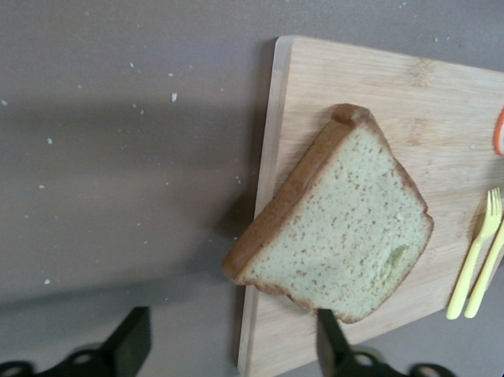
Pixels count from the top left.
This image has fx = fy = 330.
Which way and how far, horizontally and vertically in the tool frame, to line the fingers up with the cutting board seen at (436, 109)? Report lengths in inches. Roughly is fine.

Move the gripper 5 in to the right and 5 in up.

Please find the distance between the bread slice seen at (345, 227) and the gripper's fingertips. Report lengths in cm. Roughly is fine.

I'd put it at 8 cm.

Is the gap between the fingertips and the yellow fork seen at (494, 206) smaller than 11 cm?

No.

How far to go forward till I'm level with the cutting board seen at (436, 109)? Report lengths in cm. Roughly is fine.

It's 7 cm.

